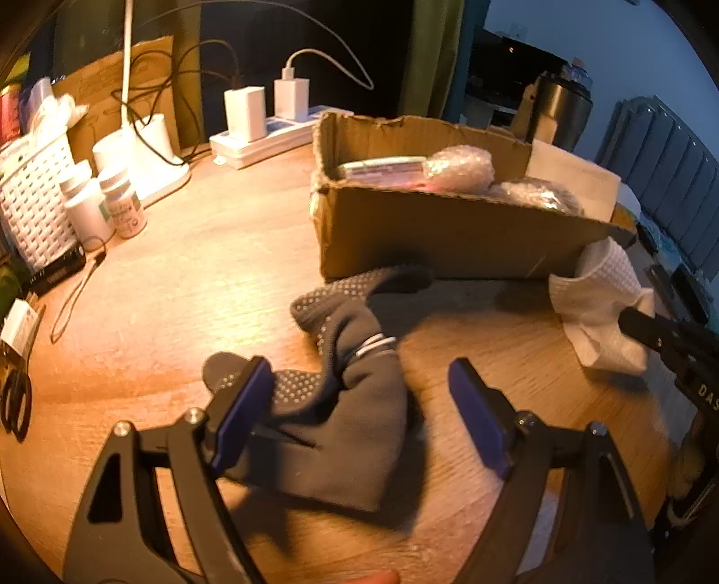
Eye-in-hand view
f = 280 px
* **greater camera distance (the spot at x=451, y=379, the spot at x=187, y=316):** the spot at x=187, y=316
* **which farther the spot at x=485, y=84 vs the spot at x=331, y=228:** the spot at x=485, y=84
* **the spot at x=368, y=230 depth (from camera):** 128 millimeters
